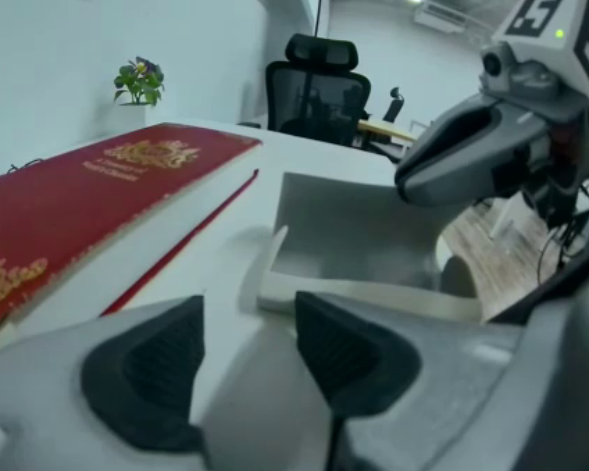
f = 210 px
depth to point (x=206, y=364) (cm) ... 9
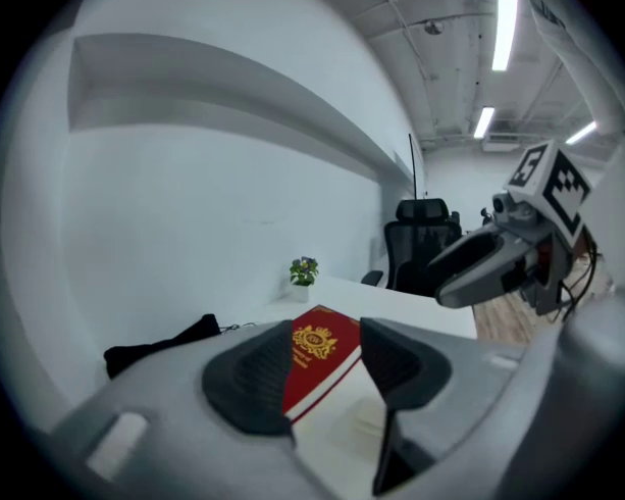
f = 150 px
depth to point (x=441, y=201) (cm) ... 76
